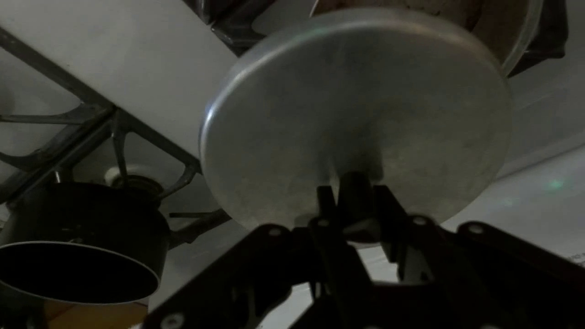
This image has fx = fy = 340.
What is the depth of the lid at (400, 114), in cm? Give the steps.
Real size ≈ 13.5 cm
Edge pixels: (203, 122), (511, 110)
Apparent size = sqrt((511 - 203)^2 + (122 - 110)^2) = 308 px
Depth = focal length * real size / apparent size = 340 * 13.5 / 308 = 14.9 cm
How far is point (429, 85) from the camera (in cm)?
13.5
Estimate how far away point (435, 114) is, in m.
0.144
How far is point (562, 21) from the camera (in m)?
0.313
